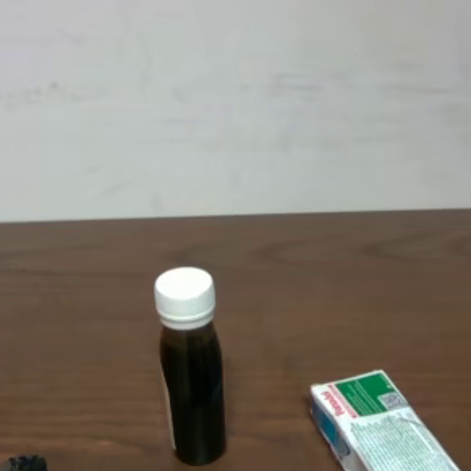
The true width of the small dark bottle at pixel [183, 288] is 3 centimeters.
